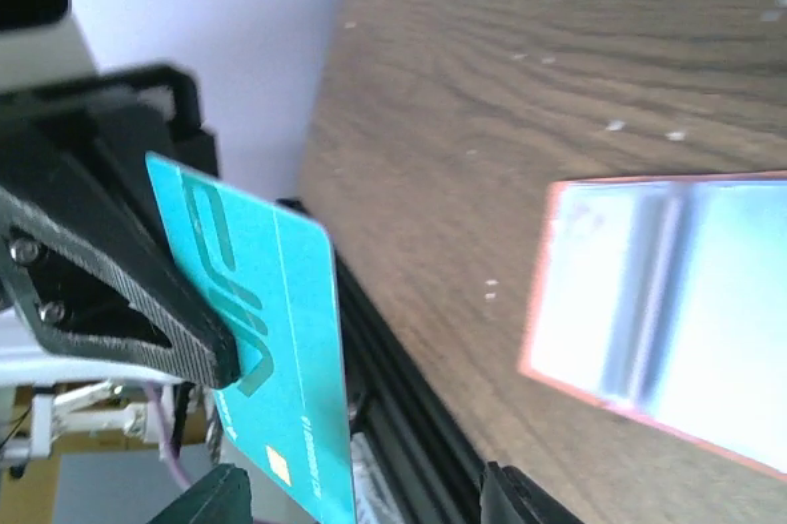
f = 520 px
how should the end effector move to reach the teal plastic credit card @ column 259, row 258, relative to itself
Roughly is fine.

2 cm to the left; 4 cm up; 1 cm forward

